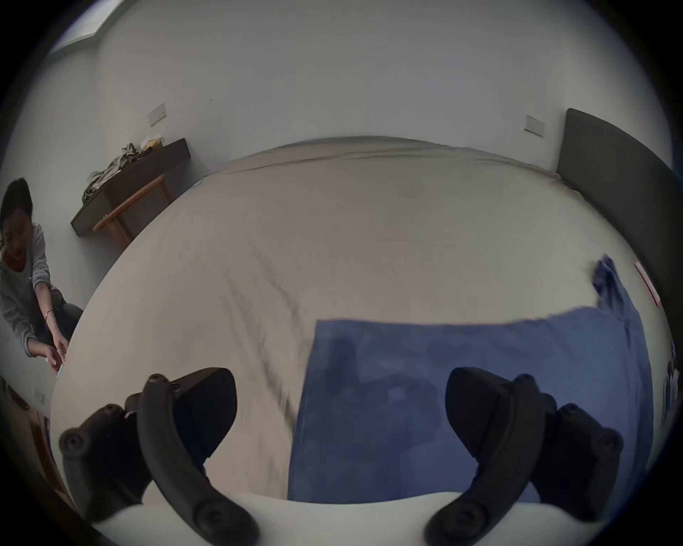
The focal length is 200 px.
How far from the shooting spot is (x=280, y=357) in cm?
17.0

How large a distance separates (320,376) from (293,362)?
1.11 inches

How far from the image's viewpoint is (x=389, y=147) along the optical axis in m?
0.670

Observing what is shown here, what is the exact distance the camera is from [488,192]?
0.390 metres

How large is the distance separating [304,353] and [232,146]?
45.97 inches

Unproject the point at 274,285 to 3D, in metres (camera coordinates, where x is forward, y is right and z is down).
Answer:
(0.233, -0.081, 0.014)

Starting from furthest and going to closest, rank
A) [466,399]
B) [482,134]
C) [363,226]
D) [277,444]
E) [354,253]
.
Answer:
[482,134] → [363,226] → [354,253] → [277,444] → [466,399]

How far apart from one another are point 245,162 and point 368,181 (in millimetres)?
659

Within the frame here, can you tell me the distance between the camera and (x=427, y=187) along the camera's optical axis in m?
0.399

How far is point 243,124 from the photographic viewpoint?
0.770 metres

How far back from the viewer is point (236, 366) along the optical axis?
163 mm

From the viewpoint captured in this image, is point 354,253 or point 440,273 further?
point 354,253

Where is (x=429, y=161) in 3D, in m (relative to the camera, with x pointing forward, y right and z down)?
(0.549, 0.281, -0.361)

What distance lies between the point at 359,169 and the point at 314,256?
0.367 meters

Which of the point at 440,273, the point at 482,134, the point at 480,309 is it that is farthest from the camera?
the point at 482,134

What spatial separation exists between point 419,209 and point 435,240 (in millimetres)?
92

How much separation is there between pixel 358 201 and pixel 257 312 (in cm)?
26.8

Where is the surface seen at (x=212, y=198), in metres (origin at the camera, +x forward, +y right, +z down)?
(0.489, -0.379, -0.220)

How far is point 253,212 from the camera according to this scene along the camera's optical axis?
0.378 m

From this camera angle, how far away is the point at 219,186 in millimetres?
575

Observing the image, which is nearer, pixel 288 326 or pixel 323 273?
pixel 288 326

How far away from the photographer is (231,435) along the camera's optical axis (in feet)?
0.384

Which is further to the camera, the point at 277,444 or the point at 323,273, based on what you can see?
the point at 323,273
